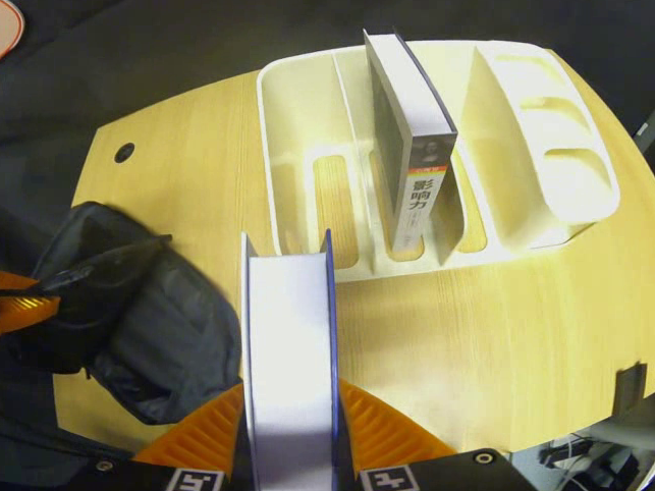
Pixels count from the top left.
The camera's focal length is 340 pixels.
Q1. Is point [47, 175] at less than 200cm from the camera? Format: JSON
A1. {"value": true}

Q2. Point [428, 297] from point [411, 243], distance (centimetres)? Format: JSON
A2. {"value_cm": 7.8}

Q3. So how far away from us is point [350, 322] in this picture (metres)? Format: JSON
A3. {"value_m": 0.389}

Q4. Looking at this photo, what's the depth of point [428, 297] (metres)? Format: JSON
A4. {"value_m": 0.380}

